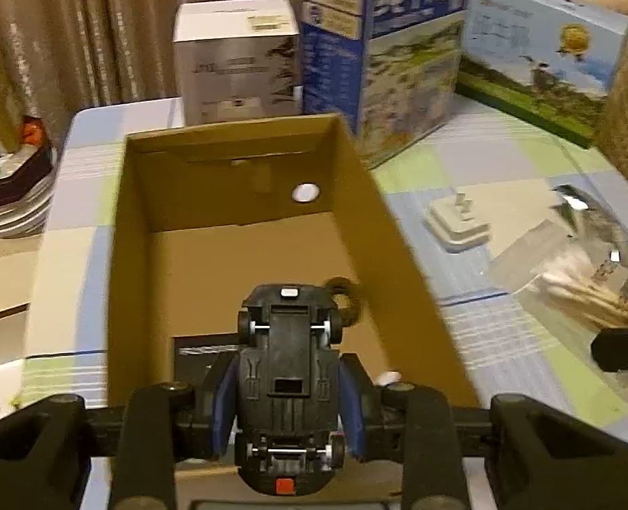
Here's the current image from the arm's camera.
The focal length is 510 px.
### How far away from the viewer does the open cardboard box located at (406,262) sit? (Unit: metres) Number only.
0.37

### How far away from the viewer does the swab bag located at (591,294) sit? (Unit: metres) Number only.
0.18

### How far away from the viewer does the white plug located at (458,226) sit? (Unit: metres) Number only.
0.54

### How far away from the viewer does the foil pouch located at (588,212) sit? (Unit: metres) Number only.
0.54

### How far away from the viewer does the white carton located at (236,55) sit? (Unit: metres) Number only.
0.52

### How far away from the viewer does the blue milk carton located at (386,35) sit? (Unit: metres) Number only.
0.51

